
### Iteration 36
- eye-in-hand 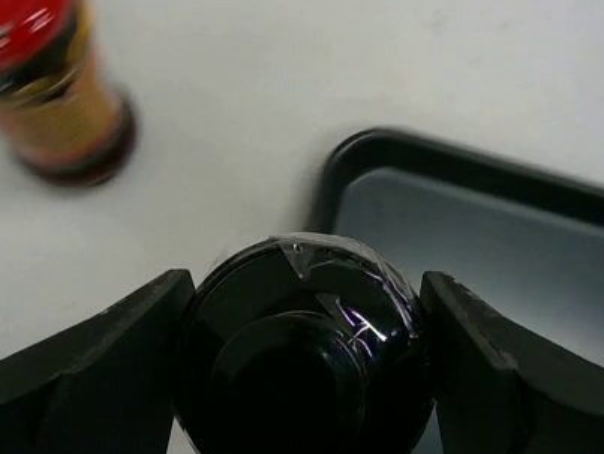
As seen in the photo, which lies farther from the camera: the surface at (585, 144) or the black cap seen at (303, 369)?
surface at (585, 144)

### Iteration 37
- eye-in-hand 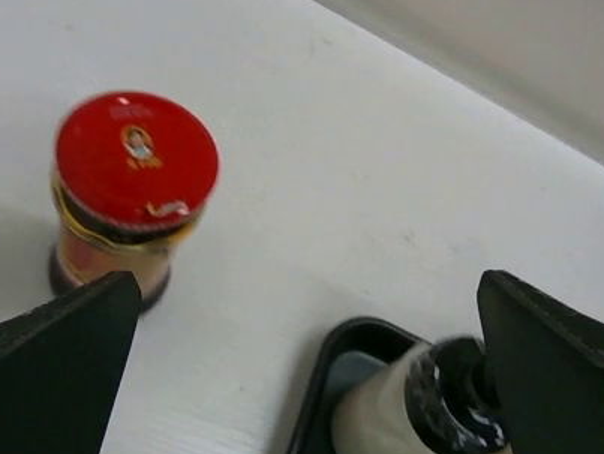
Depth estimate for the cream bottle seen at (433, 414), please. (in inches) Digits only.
10.6

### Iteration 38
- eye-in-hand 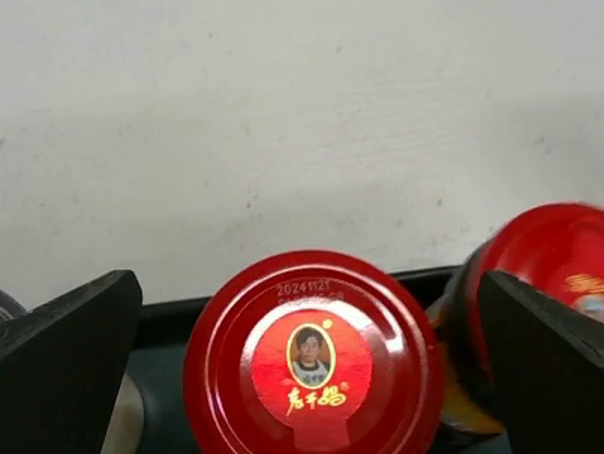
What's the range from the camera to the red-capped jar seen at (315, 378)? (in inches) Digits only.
5.8
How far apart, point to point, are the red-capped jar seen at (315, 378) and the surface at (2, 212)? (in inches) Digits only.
8.7
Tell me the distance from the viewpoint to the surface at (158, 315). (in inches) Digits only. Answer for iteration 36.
4.8
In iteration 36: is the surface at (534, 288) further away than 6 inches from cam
Yes.
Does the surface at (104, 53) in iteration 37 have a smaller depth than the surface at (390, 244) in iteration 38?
No.
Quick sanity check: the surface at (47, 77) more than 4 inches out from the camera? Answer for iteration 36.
Yes.
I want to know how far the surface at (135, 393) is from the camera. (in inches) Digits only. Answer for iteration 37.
12.9
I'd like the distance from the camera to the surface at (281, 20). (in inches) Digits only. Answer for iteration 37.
20.5
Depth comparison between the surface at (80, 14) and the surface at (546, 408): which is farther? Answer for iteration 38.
surface at (80, 14)
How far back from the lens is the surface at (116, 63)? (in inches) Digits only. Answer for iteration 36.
13.4
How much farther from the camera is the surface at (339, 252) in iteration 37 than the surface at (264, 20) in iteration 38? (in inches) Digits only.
2.9
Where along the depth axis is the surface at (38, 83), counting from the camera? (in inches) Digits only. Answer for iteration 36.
8.5
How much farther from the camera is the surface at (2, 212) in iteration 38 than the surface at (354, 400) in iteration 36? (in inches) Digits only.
7.4
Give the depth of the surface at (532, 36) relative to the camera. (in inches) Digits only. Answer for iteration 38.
14.4
